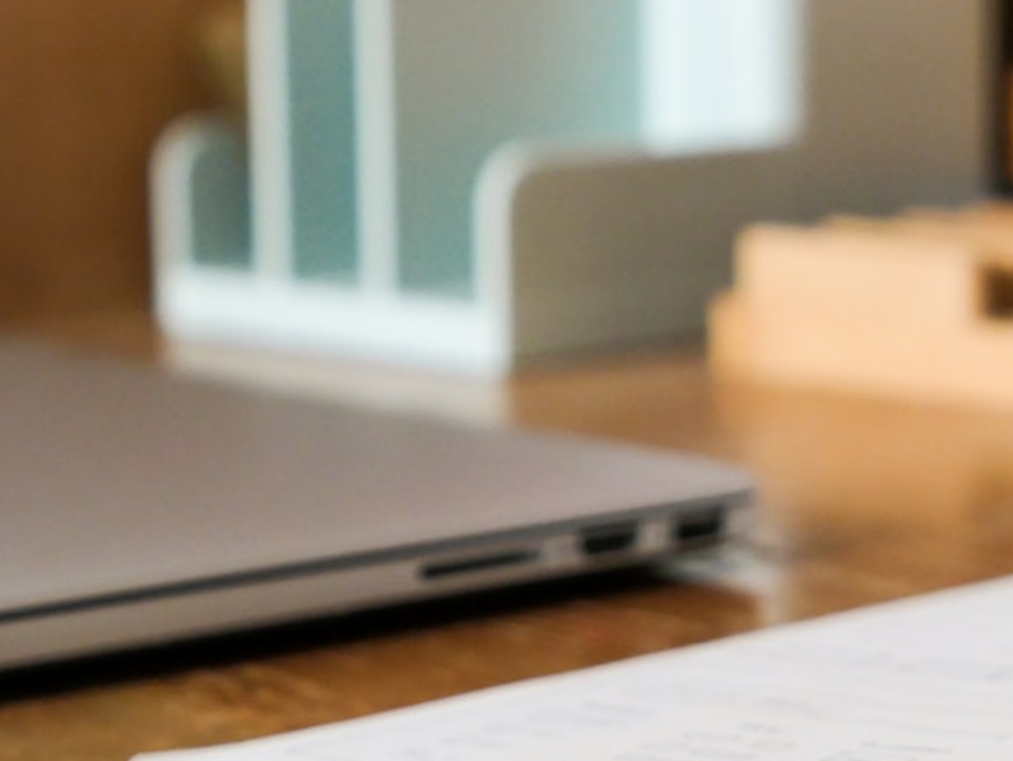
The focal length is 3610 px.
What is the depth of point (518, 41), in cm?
96.4
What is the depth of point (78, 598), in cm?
61.2
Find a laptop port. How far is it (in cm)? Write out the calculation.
Pixel: (478, 563)
Edge pixels: (420, 573), (539, 554)
Size in pixels = √((539 − 420)² + (573 − 554)²) = 121 px
True size ≈ 2.2 cm
Distance from the camera = focal length × true size / size in pixels = 3610 × 2.2 / 121 = 65.6 cm
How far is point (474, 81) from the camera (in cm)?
95.5
